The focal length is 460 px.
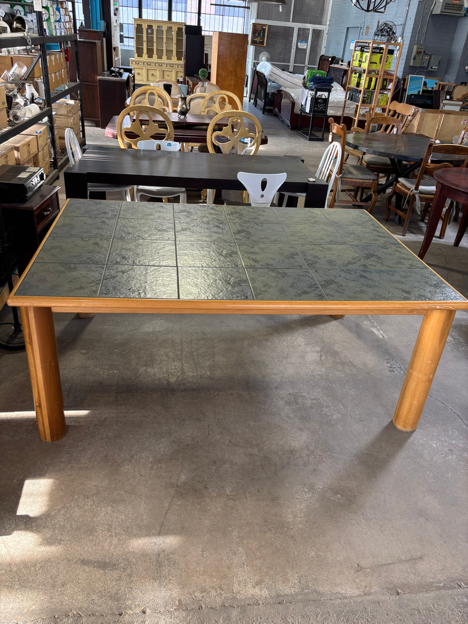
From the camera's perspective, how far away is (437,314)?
1.88 metres

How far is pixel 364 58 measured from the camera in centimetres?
798

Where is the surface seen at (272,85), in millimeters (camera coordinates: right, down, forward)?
(912, -5391, 10836)

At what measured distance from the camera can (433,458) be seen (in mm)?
2039

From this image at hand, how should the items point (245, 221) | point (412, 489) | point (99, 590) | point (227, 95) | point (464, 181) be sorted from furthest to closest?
1. point (227, 95)
2. point (464, 181)
3. point (245, 221)
4. point (412, 489)
5. point (99, 590)

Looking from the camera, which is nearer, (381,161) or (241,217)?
(241,217)

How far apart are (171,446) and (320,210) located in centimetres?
170

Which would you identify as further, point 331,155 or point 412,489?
point 331,155

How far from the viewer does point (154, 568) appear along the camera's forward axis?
151 centimetres

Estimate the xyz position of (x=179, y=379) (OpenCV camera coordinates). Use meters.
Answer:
(-0.28, 0.35, 2.39)

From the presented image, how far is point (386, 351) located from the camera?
2.78m

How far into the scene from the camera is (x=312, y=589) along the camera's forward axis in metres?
1.49

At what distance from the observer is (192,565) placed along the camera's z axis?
153 cm

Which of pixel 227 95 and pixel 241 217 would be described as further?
pixel 227 95

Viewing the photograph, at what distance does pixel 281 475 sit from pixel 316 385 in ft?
2.19

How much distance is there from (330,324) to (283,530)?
1599mm

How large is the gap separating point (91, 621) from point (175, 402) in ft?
3.32

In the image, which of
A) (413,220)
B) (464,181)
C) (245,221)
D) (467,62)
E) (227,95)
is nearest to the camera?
(245,221)

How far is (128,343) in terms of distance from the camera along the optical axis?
2.65 meters

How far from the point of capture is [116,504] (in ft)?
5.61

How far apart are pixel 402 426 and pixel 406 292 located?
0.70 metres

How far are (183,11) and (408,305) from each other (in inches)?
564

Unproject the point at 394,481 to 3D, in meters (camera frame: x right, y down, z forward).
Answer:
(0.67, 0.71, 1.91)
